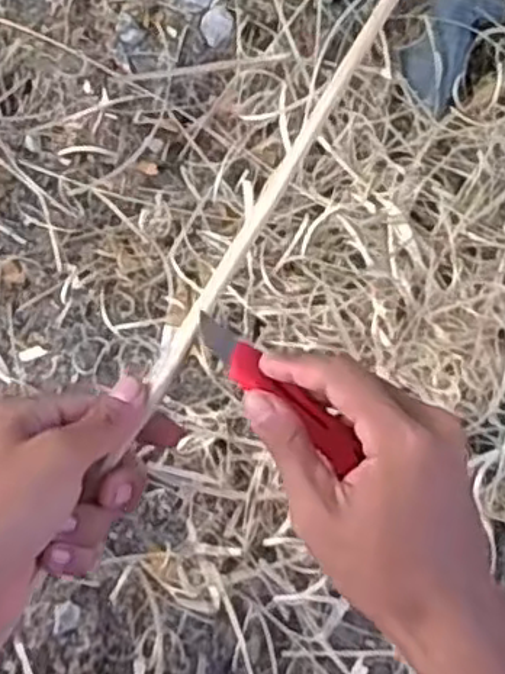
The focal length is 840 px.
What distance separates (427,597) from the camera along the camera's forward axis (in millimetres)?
376

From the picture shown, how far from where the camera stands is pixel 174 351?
42.5cm

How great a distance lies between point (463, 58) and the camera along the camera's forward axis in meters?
1.005

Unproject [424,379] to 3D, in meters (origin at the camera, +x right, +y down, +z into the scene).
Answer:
(0.176, 0.038, 0.889)

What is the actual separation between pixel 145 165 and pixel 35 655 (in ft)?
1.761

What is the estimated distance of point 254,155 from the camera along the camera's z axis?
3.324ft

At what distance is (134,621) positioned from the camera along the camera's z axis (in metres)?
0.840

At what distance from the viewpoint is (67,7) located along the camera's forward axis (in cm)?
105.3

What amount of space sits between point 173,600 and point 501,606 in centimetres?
51.6

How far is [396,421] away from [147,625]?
1.792ft

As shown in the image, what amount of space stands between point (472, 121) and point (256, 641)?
634 millimetres

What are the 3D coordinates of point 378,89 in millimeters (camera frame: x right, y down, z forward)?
(161, -318, 1041)

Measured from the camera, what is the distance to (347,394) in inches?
14.98

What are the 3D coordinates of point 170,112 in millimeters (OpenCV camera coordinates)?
(-104, -287, 1035)

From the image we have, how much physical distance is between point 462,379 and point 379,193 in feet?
0.782

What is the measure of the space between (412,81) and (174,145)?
319 mm

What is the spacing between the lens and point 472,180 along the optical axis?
3.303ft

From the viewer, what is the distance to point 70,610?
2.739ft
